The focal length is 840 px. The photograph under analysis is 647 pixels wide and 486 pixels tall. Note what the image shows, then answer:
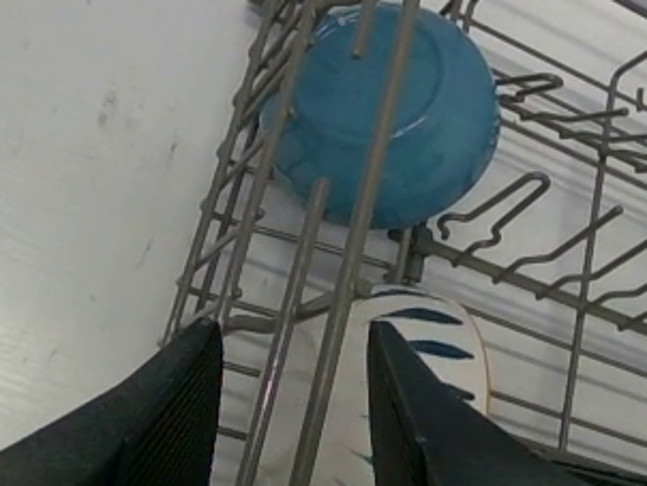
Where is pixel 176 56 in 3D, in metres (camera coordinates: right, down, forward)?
(-0.080, -0.102, 0.459)

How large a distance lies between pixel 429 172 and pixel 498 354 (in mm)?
151

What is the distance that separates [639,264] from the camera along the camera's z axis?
526 millimetres

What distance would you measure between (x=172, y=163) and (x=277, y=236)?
67 millimetres

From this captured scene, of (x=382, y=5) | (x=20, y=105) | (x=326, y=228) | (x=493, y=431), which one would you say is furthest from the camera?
(x=326, y=228)

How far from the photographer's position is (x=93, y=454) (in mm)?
84

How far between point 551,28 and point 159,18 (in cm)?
25.6

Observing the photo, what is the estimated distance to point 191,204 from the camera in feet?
1.45

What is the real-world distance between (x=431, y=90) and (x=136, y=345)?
18.7 centimetres

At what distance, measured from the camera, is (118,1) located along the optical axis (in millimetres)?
455

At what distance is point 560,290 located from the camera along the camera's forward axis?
0.49 metres

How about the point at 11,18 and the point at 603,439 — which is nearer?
the point at 11,18

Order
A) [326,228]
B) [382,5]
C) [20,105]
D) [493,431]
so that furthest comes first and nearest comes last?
[326,228]
[20,105]
[382,5]
[493,431]

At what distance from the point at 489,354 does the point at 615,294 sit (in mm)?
84

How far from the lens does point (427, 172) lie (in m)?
0.38

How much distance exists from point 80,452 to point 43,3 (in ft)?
1.32

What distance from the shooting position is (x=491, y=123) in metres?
0.39

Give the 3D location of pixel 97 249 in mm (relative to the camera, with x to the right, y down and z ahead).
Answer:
(-112, 3, 416)

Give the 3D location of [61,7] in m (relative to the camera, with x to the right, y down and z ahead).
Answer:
(-0.139, -0.125, 0.441)

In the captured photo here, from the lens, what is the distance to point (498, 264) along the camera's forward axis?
480mm

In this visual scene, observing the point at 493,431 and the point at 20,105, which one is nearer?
the point at 493,431

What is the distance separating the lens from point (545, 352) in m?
0.49
